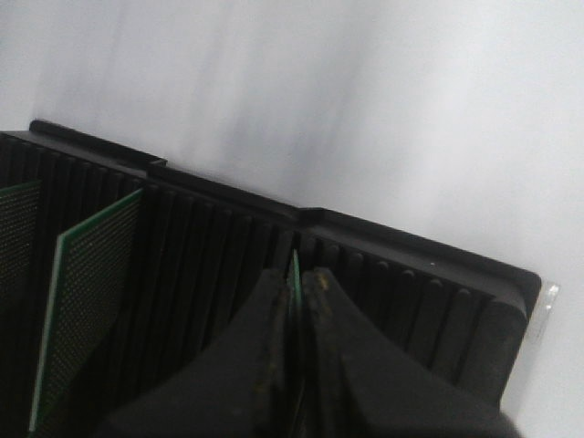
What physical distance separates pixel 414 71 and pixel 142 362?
0.573 feet

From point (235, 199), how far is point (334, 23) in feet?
0.31

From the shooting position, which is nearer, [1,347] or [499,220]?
[499,220]

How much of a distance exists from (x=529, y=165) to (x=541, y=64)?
40mm

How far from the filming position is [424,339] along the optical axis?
0.16m

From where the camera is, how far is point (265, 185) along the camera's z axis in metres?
0.22

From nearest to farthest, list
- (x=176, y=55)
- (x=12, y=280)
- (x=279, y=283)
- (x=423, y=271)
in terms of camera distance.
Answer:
(x=279, y=283), (x=423, y=271), (x=12, y=280), (x=176, y=55)

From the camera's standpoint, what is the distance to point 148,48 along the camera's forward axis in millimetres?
242

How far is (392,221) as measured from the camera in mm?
195

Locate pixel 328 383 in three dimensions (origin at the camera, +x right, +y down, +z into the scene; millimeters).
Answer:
(6, 32, 78)

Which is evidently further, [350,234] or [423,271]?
[350,234]

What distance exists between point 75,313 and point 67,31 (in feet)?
0.61

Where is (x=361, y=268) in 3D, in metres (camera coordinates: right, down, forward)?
(0.026, 0.026, 0.165)

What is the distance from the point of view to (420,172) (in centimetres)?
19.2

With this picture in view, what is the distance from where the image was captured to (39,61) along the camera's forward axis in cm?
26.7

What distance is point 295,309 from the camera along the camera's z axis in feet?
0.37

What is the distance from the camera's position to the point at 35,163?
21.8 centimetres

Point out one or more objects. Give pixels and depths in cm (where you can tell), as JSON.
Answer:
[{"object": "black slotted rack", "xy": [401, 283], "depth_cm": 16.0}, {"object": "circuit board", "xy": [296, 274]}]
